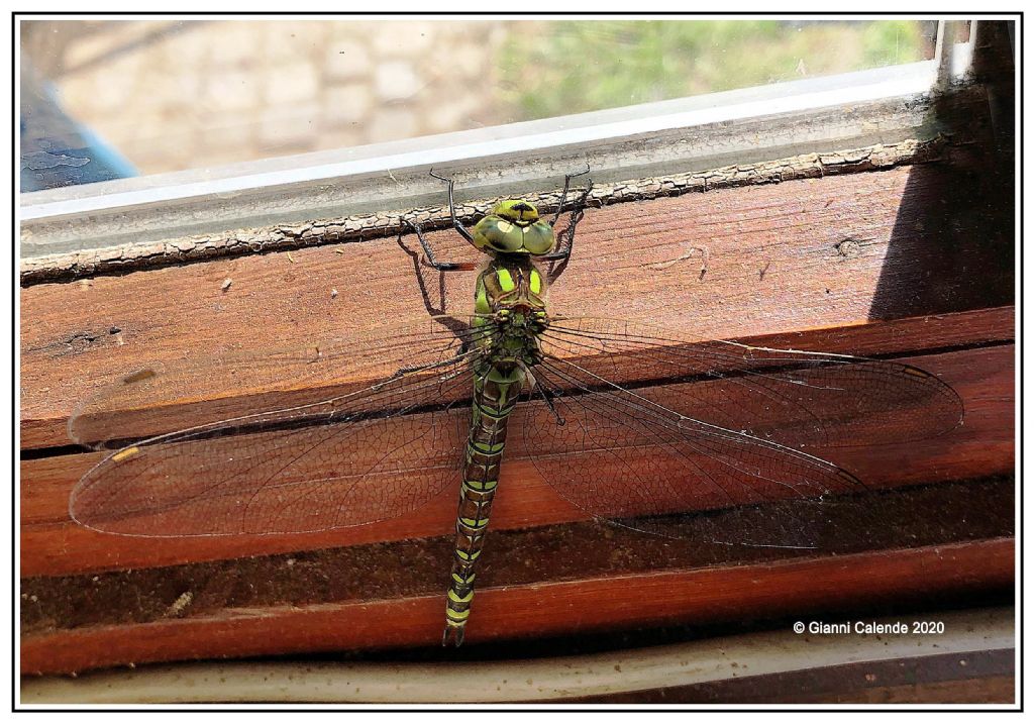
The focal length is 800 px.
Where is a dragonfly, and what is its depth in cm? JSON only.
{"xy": [484, 391], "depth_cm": 9.1}
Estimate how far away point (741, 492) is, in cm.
9.3
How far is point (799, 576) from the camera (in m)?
0.096
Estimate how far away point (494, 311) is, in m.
0.092
